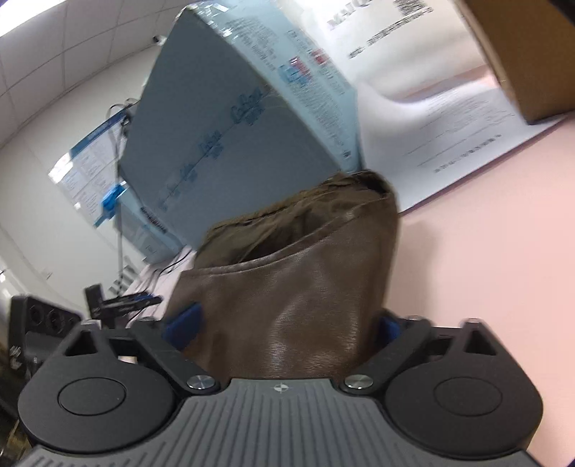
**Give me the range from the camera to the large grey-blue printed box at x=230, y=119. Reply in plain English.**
The camera is separated from the large grey-blue printed box at x=230, y=119 by 0.252 m.

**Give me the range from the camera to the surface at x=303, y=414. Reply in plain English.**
The camera is separated from the surface at x=303, y=414 by 0.048 m.

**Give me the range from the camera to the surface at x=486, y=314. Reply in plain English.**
The camera is separated from the surface at x=486, y=314 by 0.093 m.

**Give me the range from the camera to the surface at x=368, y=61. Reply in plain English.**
The camera is separated from the surface at x=368, y=61 by 0.333 m.

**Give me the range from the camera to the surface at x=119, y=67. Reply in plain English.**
The camera is separated from the surface at x=119, y=67 by 2.412 m.

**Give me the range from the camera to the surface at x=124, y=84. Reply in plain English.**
The camera is separated from the surface at x=124, y=84 by 2.463 m.

